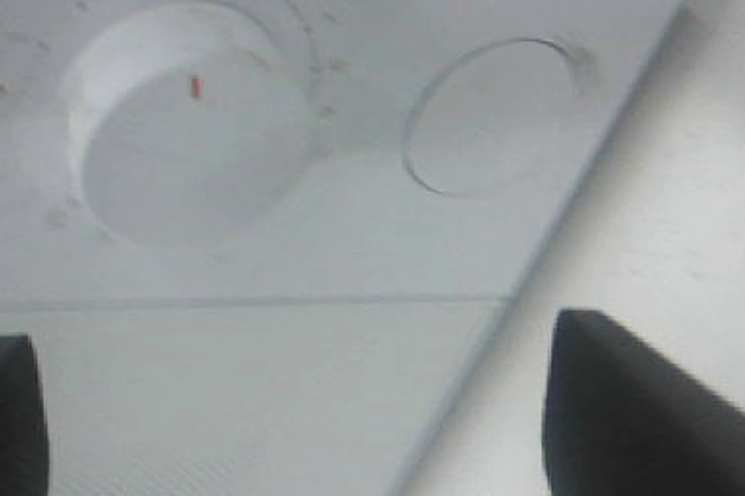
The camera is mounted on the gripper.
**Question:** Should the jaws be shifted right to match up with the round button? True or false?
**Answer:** true

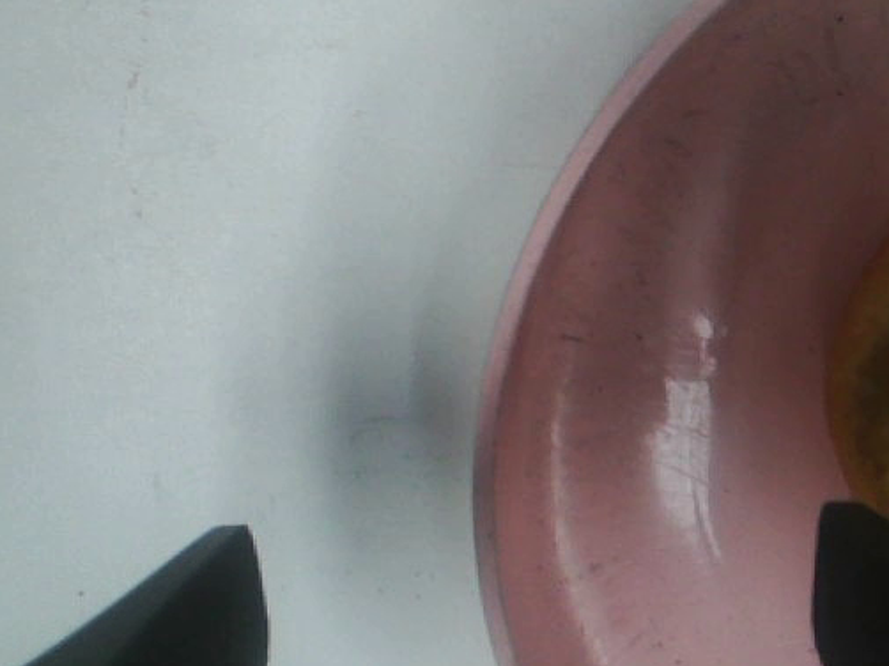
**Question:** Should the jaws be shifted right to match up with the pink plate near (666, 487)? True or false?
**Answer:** true

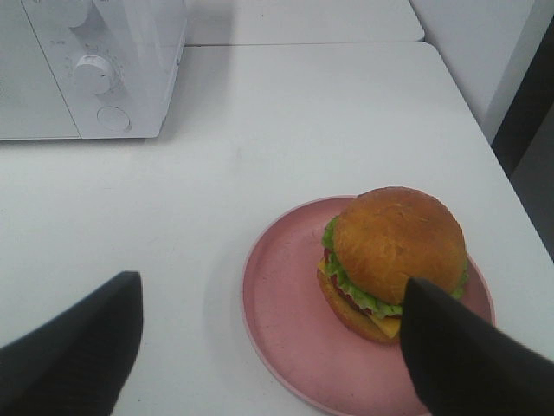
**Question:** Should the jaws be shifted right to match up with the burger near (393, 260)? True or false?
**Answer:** true

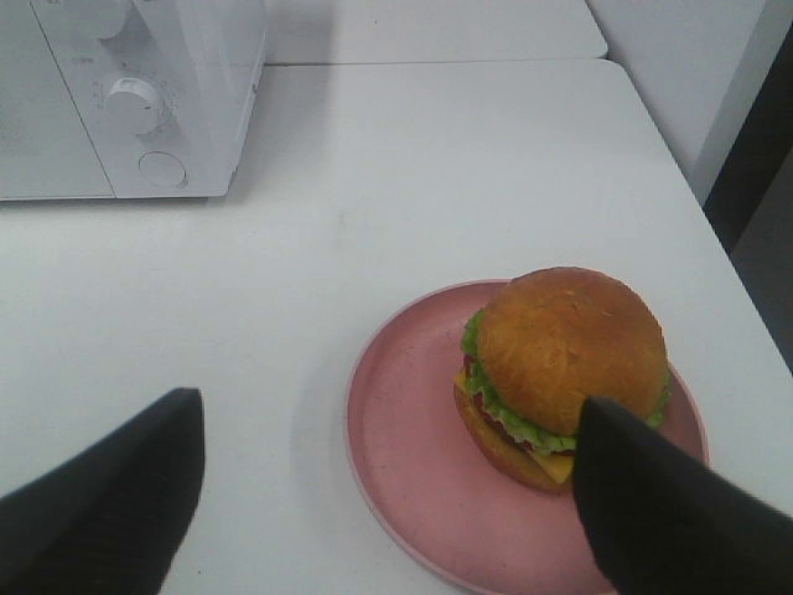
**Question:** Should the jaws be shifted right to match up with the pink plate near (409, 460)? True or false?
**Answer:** true

